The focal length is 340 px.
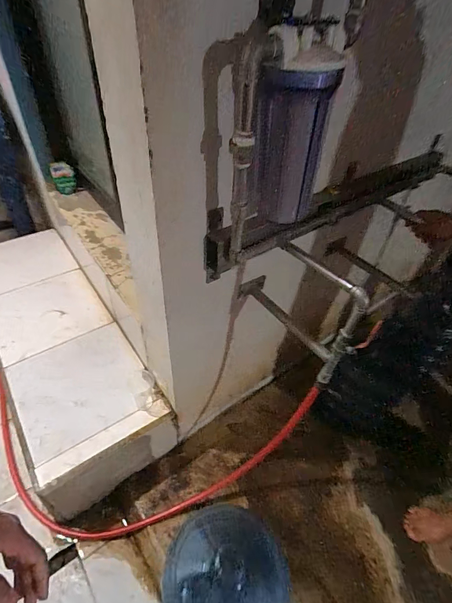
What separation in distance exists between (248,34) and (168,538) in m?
1.19

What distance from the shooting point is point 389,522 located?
3.450ft

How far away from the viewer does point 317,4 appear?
0.40 m

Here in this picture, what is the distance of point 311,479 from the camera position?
113.9 cm

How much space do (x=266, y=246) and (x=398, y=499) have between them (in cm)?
94.9

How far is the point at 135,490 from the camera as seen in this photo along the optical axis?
107.8 centimetres

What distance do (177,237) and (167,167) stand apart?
202 millimetres

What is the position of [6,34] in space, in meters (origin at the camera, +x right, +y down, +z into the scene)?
(-0.693, -0.843, 1.066)

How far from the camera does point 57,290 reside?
137.6cm

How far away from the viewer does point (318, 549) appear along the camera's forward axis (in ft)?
3.33

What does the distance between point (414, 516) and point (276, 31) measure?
50.98 inches

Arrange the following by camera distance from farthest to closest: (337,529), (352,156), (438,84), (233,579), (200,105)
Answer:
(337,529) > (233,579) > (352,156) > (438,84) > (200,105)

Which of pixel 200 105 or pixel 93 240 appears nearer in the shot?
pixel 200 105

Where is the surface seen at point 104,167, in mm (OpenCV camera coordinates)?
(-447, -494, 1244)

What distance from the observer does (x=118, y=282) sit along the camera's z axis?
1.09 meters

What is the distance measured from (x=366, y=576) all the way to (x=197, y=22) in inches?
50.82

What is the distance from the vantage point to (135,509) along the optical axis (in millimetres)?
1035

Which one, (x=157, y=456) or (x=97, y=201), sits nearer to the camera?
(x=157, y=456)

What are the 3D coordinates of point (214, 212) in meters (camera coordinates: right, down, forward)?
(-0.023, -0.176, 0.668)

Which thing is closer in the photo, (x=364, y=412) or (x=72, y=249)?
(x=364, y=412)

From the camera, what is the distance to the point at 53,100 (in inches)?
44.70

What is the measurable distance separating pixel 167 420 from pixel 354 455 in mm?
653

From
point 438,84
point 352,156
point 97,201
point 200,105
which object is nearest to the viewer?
point 200,105
